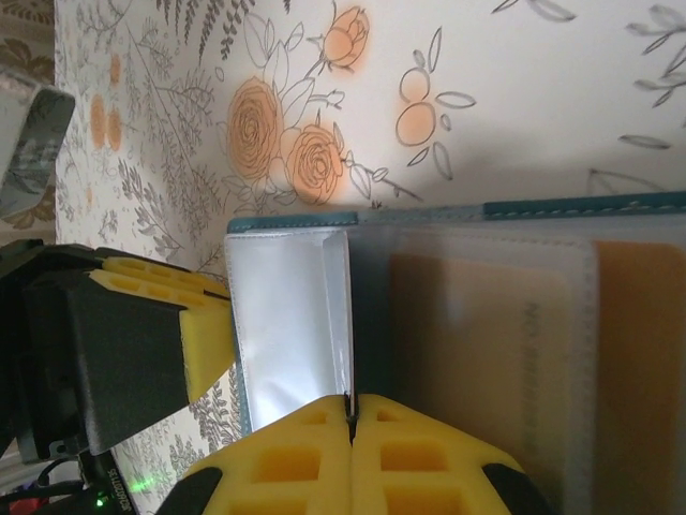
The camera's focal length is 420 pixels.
[INFO] depth to the point at (24, 476): 37.4 centimetres
[INFO] the point at (274, 378) vs the point at (543, 155) depth delta: 5.7 centimetres
[INFO] Euclidean the point at (195, 258)–the point at (185, 339): 7.8 centimetres
